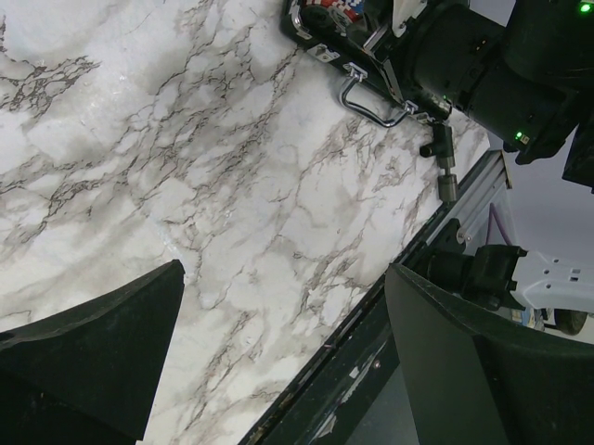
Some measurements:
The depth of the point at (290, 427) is 43.9 cm.
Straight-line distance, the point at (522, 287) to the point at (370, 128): 27.7 cm.
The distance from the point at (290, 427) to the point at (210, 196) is 29.8 cm.
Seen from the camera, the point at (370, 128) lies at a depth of 47.9 cm.
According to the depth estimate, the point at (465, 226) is 66.0 cm from the camera.
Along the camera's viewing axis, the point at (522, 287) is 44.7 cm out.
